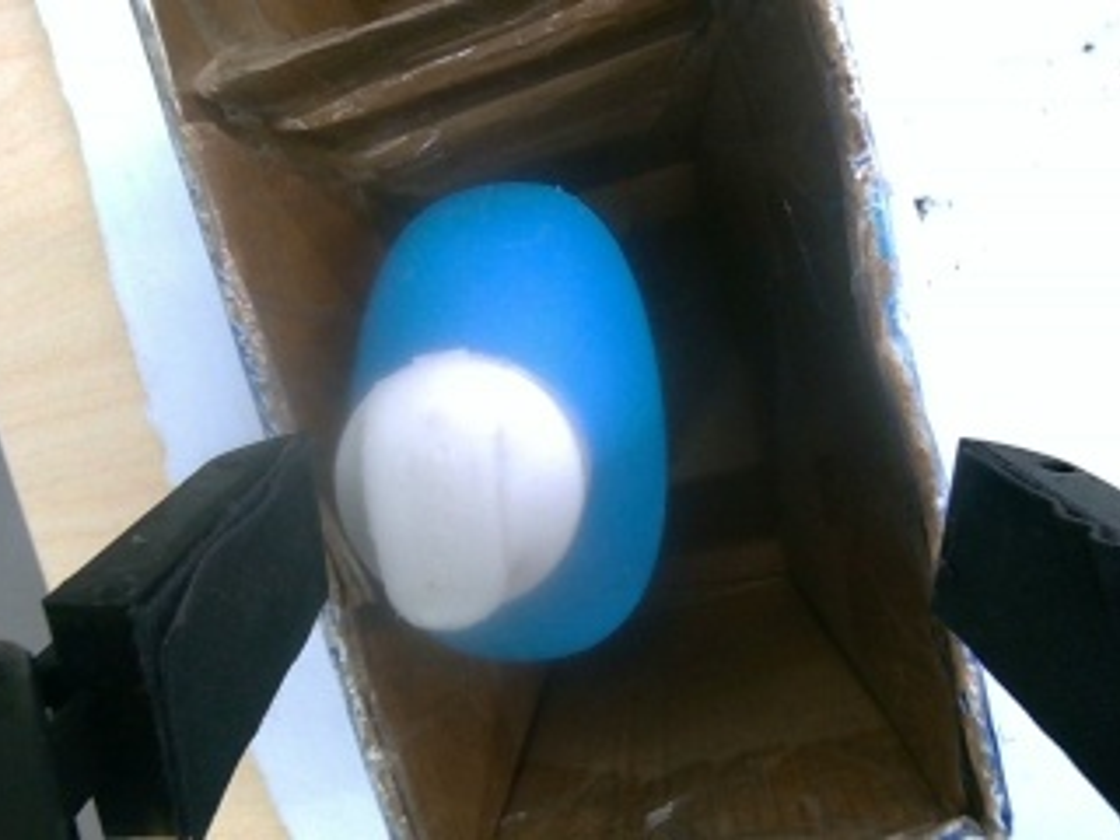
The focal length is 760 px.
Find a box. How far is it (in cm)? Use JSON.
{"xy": [771, 715], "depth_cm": 18.0}
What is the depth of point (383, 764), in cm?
12.9
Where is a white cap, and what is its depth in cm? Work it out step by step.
Position in the image: (463, 470)
Opposite edges: (389, 375), (531, 588)
Size in the image = sqrt((531 - 389)^2 + (588 - 375)^2) = 256 px
Actual size: about 3.2 cm
Distance from the camera = focal length * actual size / size in the image = 760 * 3.2 / 256 = 9.5 cm
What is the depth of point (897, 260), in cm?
11.5
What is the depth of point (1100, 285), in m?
0.266
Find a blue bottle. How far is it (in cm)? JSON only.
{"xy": [505, 442], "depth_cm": 9.0}
